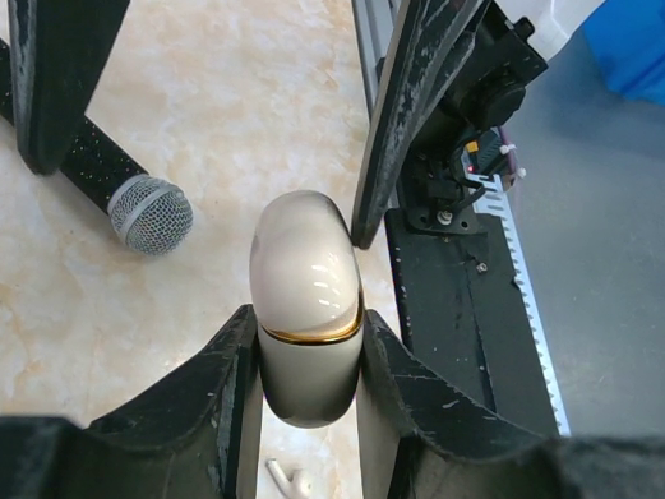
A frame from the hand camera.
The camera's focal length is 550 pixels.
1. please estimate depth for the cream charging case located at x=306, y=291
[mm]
I'd estimate 108 mm.
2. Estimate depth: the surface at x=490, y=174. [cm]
I'd say 54.2 cm.
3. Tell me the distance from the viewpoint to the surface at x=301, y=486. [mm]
The camera is 334 mm from the surface at x=301, y=486.
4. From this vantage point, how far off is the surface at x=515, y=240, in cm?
Roughly 51.0 cm from the viewpoint.
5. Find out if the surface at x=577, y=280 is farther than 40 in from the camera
No.
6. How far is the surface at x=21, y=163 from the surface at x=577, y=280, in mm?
The distance is about 472 mm.
